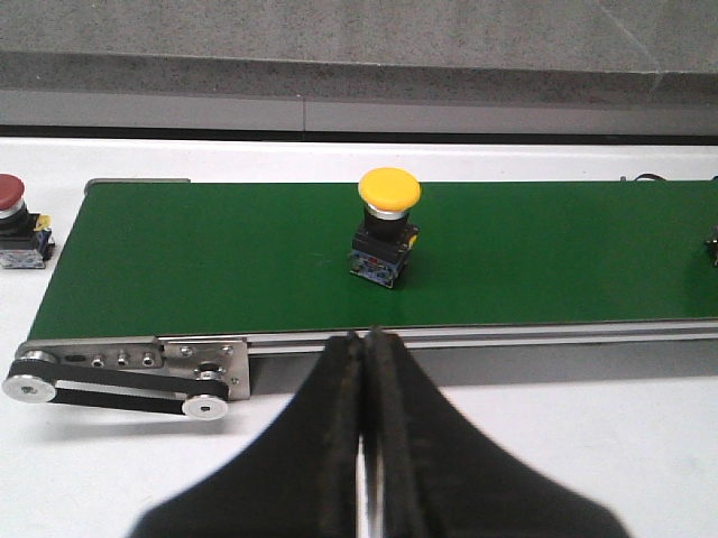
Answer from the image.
Question: Roughly where is the red-capped push button relative to the camera, in m? Use x right, y up, z backward for the axes and give x, y, z.
Answer: (-0.258, 0.043, -0.411)

Question: where is the yellow-capped btn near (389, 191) relative to the camera? answer as x, y, z in m, using x right, y up, z backward.
Answer: (0.017, 0.031, -0.321)

